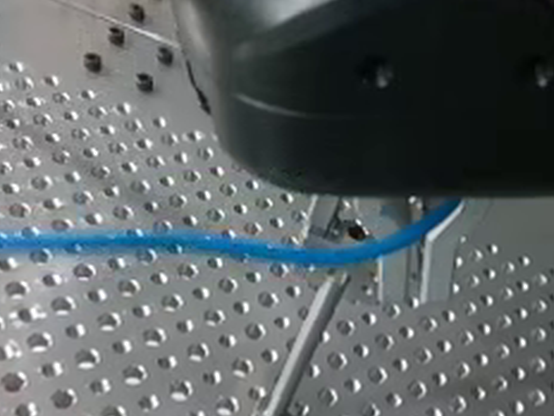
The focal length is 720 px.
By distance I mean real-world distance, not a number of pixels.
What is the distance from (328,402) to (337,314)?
0.047 metres

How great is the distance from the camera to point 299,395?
1.046 feet

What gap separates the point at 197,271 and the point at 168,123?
10.3 centimetres

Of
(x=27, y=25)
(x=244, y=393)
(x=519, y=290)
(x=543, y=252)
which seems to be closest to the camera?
(x=244, y=393)

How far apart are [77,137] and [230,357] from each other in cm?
15.2

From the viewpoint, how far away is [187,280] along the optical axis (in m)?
0.347

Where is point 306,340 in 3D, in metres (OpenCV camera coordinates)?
(0.011, 0.048, 0.259)

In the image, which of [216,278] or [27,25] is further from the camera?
[27,25]

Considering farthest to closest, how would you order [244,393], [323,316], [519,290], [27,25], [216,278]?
[27,25] → [519,290] → [216,278] → [244,393] → [323,316]

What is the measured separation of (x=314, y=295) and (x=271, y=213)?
0.180ft

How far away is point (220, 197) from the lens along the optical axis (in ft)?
1.275

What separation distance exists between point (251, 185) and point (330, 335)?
10.2cm

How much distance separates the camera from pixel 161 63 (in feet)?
1.480

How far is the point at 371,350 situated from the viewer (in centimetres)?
34.3

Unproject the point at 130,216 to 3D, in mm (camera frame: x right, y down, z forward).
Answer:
(-71, 4, 368)

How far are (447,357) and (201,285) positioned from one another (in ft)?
0.411

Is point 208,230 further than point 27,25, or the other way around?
point 27,25

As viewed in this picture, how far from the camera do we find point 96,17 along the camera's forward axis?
465 millimetres

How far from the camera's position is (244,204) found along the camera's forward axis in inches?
15.31

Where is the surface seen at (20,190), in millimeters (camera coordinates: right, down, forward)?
(-121, -8, 363)

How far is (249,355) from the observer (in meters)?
0.327

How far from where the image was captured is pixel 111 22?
46.6cm

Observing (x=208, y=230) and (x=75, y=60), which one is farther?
(x=75, y=60)
